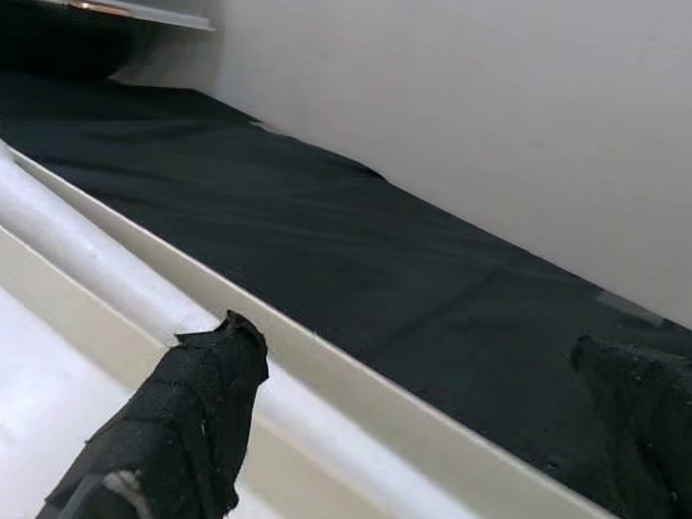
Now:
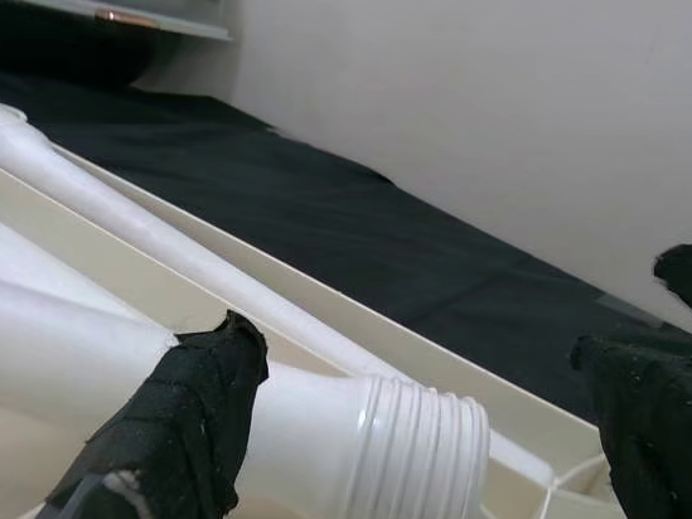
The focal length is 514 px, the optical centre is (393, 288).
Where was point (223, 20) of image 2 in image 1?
[204, 9]
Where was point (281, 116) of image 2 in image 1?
[266, 109]
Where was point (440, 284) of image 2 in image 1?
[435, 286]
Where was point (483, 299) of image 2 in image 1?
[480, 301]
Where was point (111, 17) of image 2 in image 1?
[84, 6]
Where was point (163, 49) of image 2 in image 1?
[142, 41]
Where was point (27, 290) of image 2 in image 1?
out of view
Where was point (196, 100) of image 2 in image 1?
[176, 93]
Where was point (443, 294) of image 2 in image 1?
[438, 297]
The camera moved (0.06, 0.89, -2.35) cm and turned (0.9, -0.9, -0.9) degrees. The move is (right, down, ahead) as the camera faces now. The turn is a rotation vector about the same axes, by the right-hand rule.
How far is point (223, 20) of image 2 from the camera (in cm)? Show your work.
In image 1: (204, 9)
Lens distortion: small
Corrected for the turn = (204, 9) rotated by (-0.9, 0.9, 0.9) degrees = (219, 18)
Disparity in x = 219 - 223 = -4 px, too small to triangulate
Depth by eye: about 79.5 cm
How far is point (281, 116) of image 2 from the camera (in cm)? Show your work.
In image 1: (266, 109)
Lens distortion: small
Corrected for the turn = (266, 109) rotated by (-0.9, 0.9, 0.9) degrees = (278, 117)
Disparity in x = 278 - 281 = -3 px, too small to triangulate
Depth by eye: about 80.7 cm
